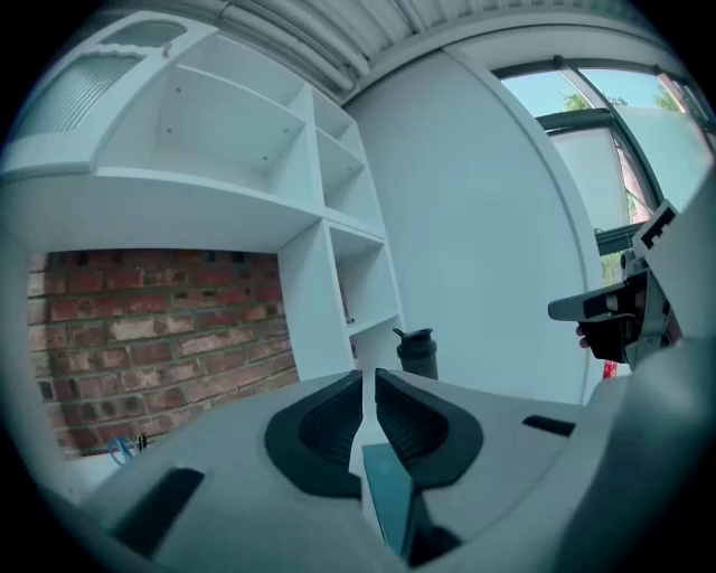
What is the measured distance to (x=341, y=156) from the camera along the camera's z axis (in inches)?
20.31

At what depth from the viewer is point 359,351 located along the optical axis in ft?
2.14

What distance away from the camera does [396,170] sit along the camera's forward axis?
2.815 ft

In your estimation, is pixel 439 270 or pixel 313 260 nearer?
pixel 313 260

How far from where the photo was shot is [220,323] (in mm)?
378

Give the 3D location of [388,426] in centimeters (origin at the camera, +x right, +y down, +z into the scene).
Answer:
(1.6, 8.5, 8.4)

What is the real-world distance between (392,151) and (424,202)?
41.9 centimetres

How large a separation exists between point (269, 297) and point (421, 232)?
0.74 m

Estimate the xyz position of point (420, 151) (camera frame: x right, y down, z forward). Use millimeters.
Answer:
(316, -745, 762)

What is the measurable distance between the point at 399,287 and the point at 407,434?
2.810ft

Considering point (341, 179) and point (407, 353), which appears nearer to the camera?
point (407, 353)

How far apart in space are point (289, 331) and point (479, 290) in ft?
2.51

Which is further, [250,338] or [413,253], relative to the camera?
[413,253]

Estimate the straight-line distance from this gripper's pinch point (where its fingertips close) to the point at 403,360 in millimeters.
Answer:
278

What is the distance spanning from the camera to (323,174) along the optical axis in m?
0.59

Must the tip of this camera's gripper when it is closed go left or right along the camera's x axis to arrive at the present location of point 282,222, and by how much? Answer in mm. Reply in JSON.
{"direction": "left", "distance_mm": 179}

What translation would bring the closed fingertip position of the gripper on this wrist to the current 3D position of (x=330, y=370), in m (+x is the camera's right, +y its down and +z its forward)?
(-0.082, 0.143, 0.256)

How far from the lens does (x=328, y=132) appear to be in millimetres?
641

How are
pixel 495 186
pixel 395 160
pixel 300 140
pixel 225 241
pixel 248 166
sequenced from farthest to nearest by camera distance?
pixel 395 160 → pixel 495 186 → pixel 248 166 → pixel 300 140 → pixel 225 241

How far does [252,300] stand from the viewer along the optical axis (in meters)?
0.46

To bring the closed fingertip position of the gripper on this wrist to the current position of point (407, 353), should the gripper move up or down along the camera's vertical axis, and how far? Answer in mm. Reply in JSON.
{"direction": "down", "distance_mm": 91}

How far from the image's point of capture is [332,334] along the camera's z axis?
35.3cm

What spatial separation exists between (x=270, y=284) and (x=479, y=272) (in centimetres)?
83.3

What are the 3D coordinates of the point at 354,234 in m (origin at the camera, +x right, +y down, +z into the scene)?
(-0.023, -0.140, 0.442)

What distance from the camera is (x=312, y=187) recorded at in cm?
34.5

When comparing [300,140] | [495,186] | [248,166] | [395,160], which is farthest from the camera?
[395,160]

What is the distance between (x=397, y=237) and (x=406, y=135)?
0.64 m
